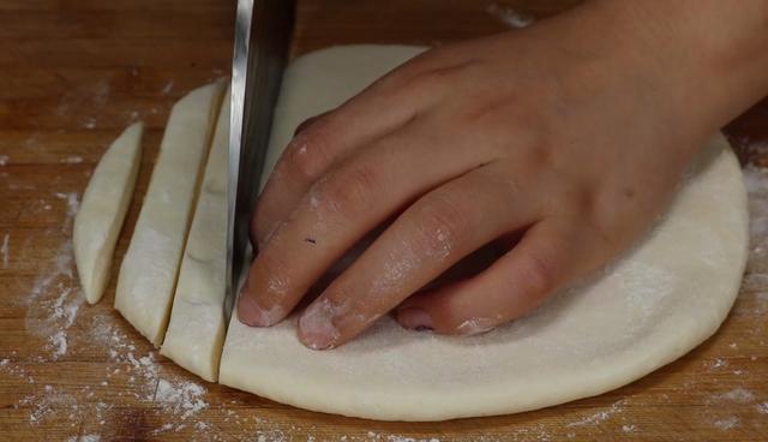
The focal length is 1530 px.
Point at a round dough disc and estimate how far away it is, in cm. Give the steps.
Location: (531, 345)
Opposite edges: (232, 323), (739, 280)
Apparent size = sqrt((739 - 232)^2 + (323 - 280)^2) = 509 px
Physical size ≈ 16.8 cm
Distance = focal length * physical size / apparent size = 1530 * 16.8 / 509 = 50.5 cm
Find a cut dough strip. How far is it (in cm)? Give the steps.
Location: (203, 270)
Opposite edges: (193, 371), (227, 93)
Apparent size = sqrt((227 - 193)^2 + (371 - 93)^2) = 280 px
Physical size ≈ 9.6 cm
Distance = focal length * physical size / apparent size = 1530 * 9.6 / 280 = 52.5 cm
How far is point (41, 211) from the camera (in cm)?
57.8
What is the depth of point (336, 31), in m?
0.69
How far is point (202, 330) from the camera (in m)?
0.51
